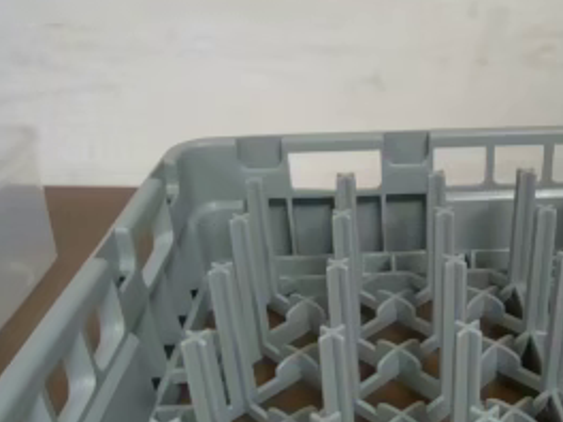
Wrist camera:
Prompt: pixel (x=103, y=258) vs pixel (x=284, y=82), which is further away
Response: Pixel (x=284, y=82)

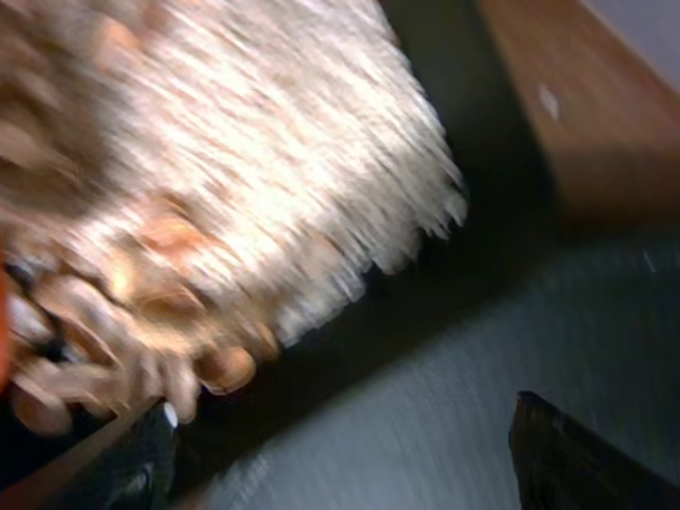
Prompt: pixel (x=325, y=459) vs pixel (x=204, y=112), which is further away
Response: Pixel (x=325, y=459)

